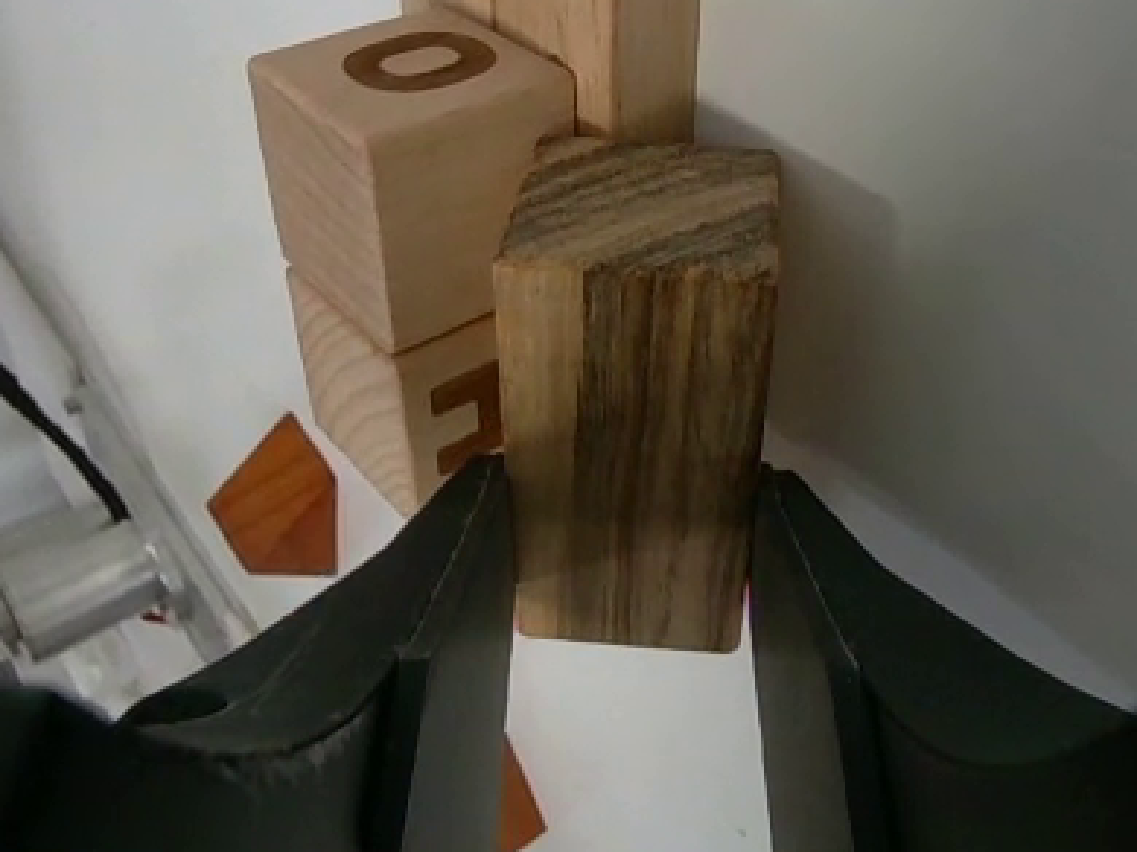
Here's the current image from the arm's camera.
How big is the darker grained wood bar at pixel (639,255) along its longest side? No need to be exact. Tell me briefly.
I'd put the darker grained wood bar at pixel (639,255) at 0.06 m.
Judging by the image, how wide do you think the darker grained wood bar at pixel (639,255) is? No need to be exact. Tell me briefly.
Maybe 0.03 m.
